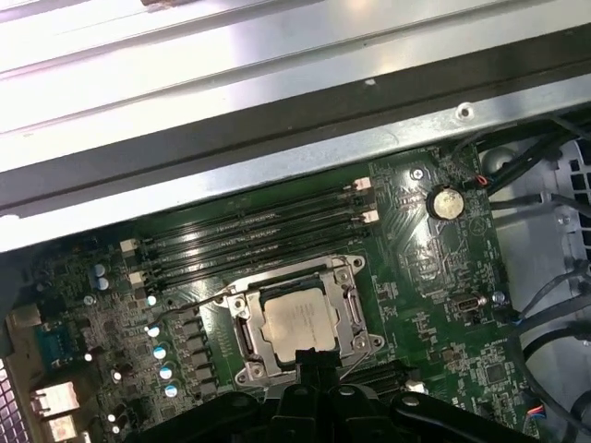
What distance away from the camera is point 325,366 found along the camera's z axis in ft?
0.459

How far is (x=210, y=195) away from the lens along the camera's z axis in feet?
0.300

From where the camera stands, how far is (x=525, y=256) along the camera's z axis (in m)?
0.266

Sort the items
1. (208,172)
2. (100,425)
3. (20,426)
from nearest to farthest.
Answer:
(208,172)
(20,426)
(100,425)

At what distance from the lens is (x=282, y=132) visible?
0.294 feet

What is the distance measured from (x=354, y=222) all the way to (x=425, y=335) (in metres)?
0.093

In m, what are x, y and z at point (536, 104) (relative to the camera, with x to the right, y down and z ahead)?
(0.062, -0.031, 0.093)

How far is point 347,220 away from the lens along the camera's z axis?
0.791 feet

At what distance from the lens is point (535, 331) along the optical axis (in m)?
0.264

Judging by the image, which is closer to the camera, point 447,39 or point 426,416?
point 426,416

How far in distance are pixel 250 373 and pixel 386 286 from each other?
0.109 m

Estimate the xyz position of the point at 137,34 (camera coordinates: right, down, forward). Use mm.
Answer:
(-113, -137, 258)

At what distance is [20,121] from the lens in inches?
10.13

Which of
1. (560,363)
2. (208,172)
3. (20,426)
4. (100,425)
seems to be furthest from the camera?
(560,363)

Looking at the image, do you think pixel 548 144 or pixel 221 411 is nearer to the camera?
pixel 221 411

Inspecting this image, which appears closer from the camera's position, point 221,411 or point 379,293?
point 221,411

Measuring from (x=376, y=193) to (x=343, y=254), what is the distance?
0.153 feet

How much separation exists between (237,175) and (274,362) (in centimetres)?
18.1

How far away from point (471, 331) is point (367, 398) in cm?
17.7

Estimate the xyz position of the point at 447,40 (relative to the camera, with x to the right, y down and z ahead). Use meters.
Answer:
(0.110, -0.135, 0.263)

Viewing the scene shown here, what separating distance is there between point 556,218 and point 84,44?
14.25 inches

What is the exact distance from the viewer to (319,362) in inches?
5.69

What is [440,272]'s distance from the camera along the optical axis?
249mm
